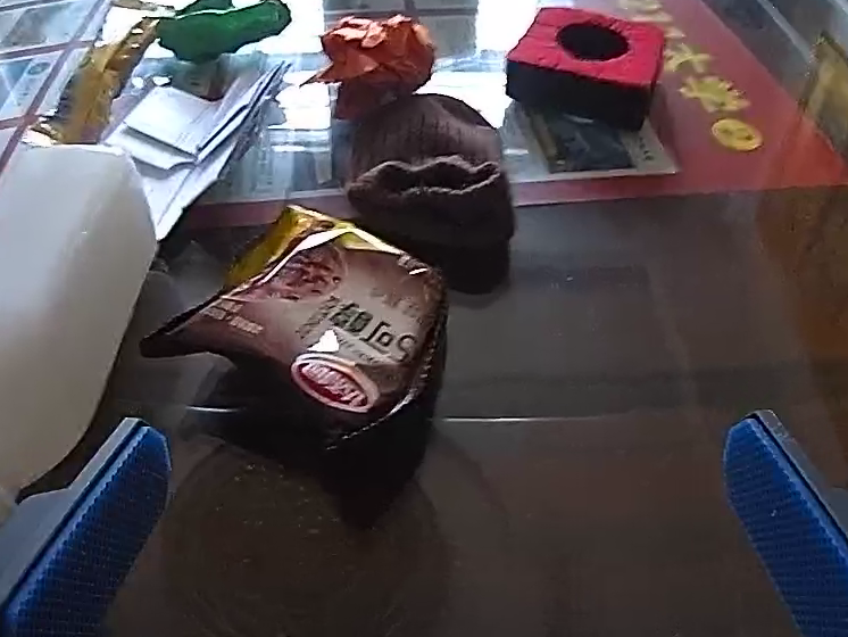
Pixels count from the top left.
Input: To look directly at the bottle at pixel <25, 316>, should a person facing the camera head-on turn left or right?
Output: Right.
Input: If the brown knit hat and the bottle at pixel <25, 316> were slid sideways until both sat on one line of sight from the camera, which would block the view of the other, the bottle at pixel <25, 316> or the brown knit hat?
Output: The bottle.
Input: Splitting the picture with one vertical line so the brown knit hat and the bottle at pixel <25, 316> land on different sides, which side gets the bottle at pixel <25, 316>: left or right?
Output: Left.
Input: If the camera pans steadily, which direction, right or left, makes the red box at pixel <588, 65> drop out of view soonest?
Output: Left.
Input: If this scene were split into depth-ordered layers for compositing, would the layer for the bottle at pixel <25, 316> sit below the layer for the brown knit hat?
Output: No.
